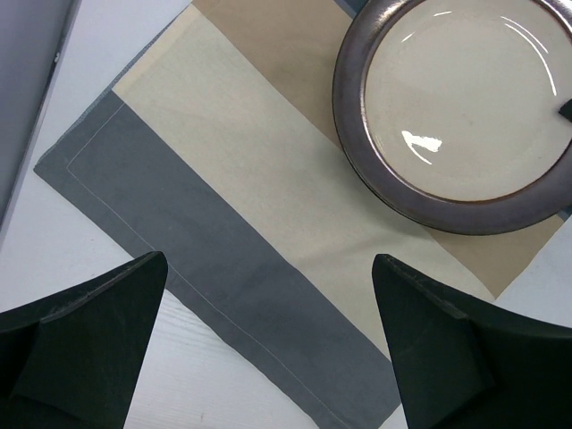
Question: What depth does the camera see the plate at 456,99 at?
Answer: 290 mm, roughly.

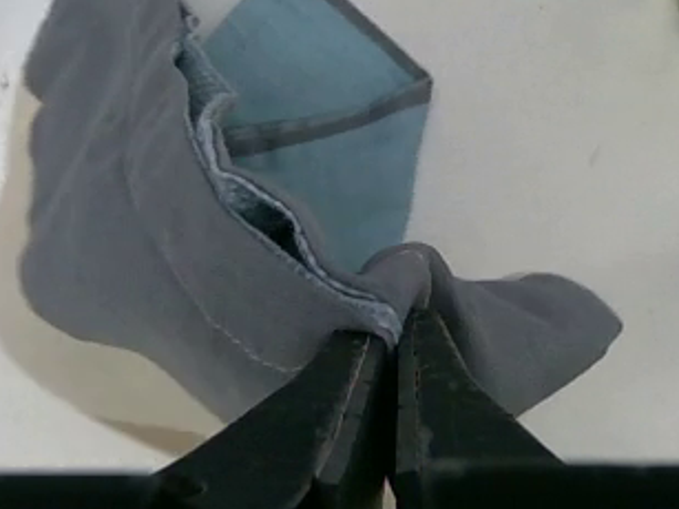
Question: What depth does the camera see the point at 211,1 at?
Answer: 478 mm, roughly.

